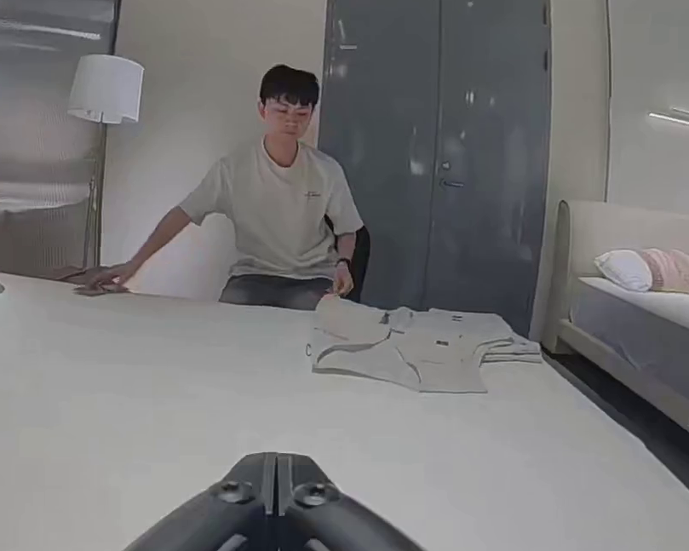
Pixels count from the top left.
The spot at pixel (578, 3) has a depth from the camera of 8.7 feet.
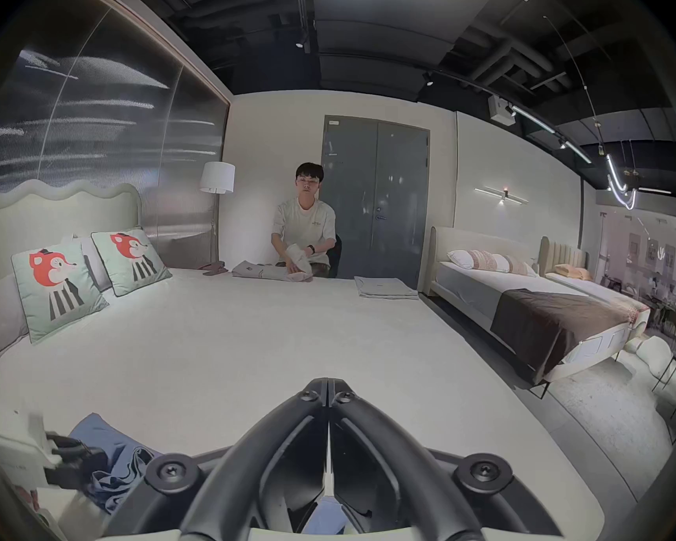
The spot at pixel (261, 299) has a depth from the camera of 2.9 feet.
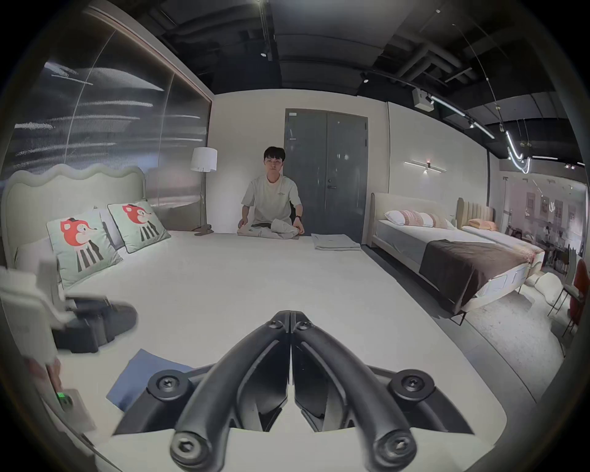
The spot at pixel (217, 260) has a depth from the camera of 2.6 feet.
